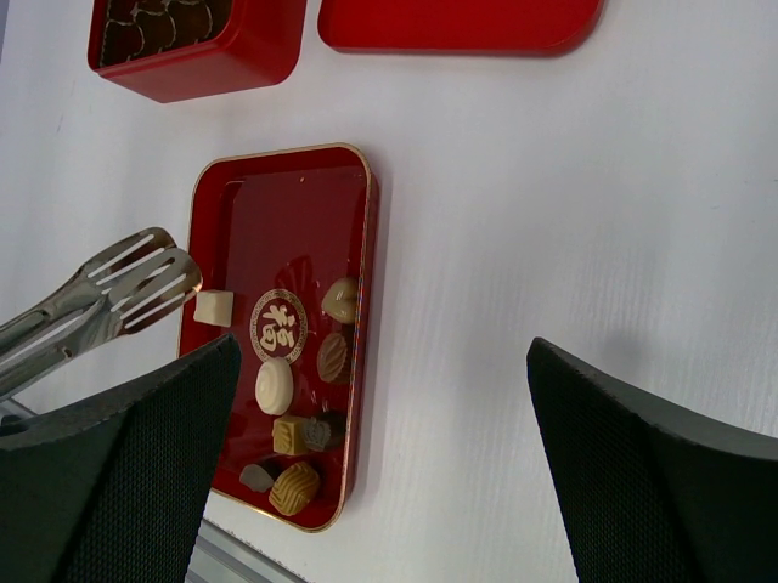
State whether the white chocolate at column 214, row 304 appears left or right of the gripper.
left

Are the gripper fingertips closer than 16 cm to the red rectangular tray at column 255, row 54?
no

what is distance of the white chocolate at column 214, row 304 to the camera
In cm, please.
around 34.7 cm

